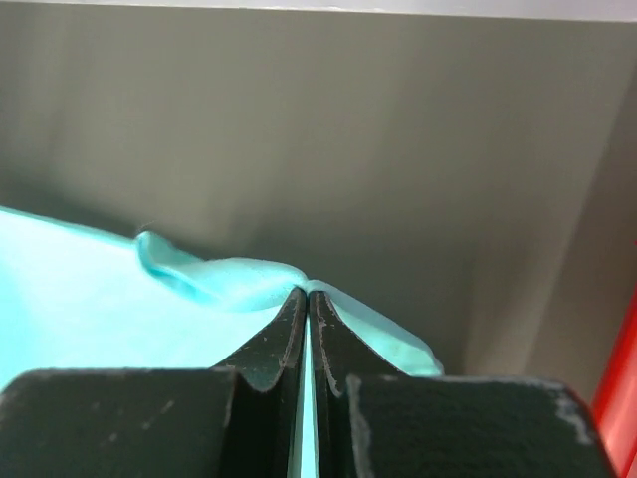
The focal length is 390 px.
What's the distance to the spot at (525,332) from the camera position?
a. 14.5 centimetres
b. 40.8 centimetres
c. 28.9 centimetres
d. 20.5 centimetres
d.
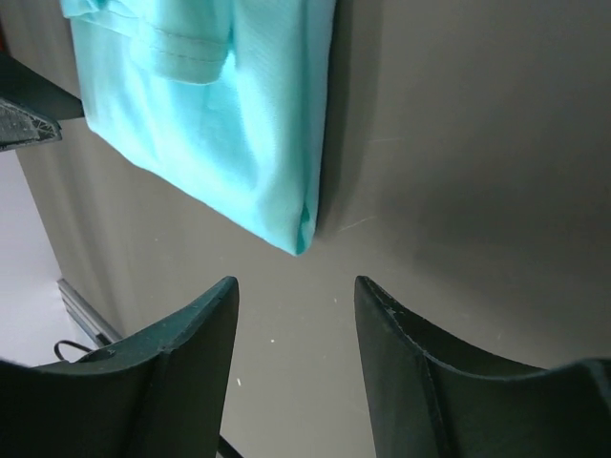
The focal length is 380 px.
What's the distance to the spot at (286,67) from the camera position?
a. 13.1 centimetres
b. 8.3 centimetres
a.
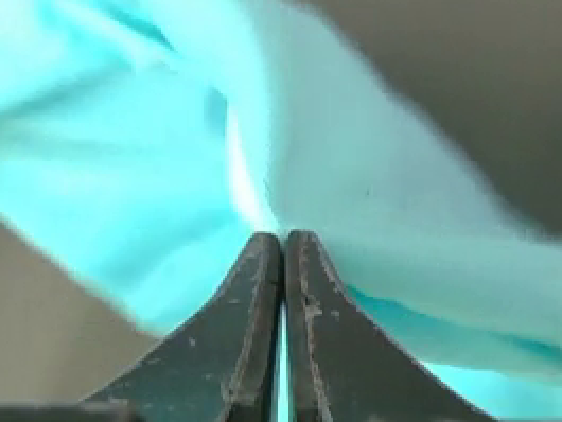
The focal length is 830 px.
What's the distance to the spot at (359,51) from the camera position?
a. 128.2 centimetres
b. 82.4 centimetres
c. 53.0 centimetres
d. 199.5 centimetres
c.
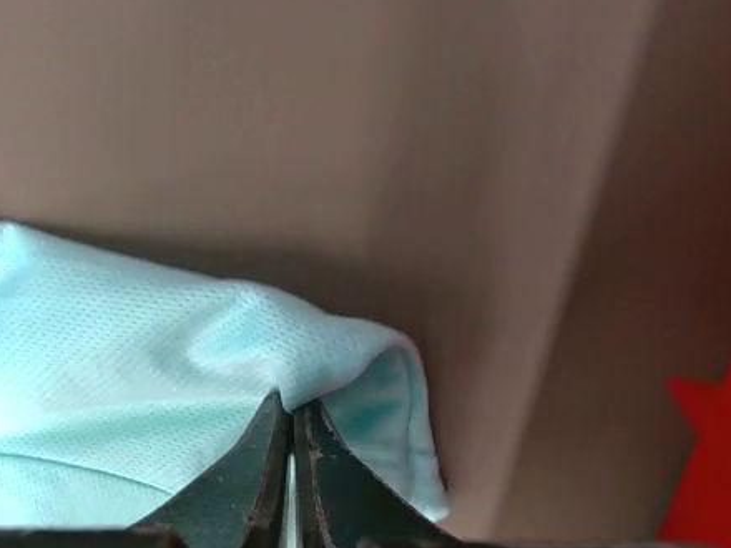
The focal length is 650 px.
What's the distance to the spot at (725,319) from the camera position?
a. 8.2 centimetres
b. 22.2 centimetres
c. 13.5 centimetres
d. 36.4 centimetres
c.
